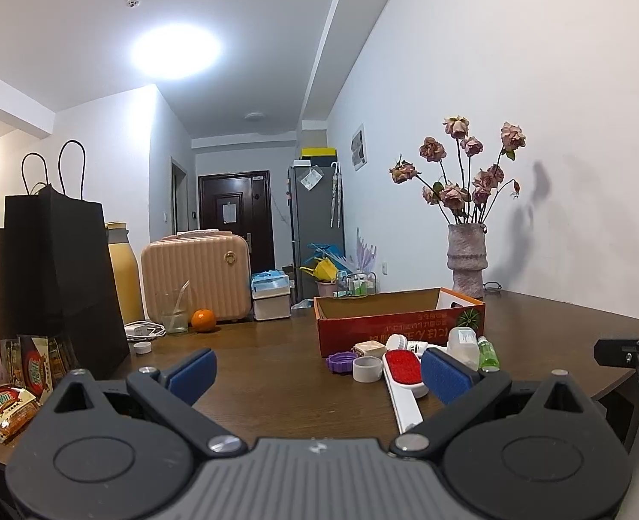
the spot at pixel [409, 342] camera depth: 0.52 meters
depth difference (the spot at pixel [135, 100] farther than the spot at pixel [245, 417]): 2.28 meters
the spot at pixel [148, 85] depth (from camera): 2.65 meters
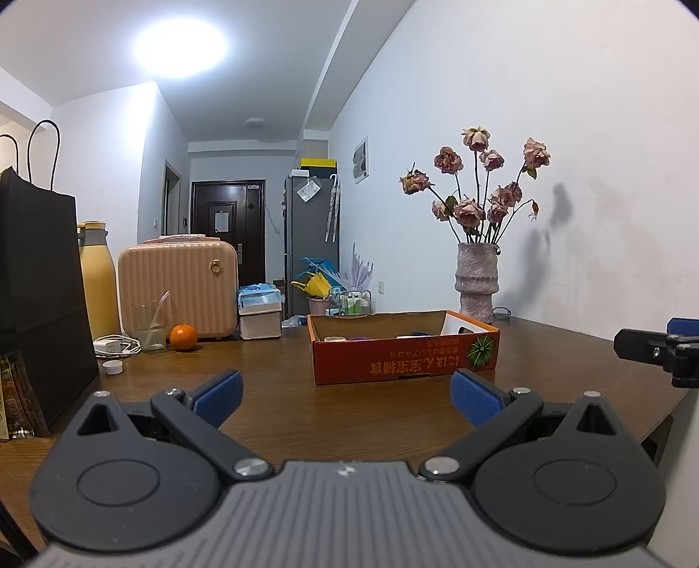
the spot at pixel [264, 116] camera depth: 3.58 meters
depth difference (the spot at pixel [614, 230] farther than the spot at pixel [182, 427]): 0.55 meters
the spot at pixel [326, 218] depth (from camera): 3.39 meters
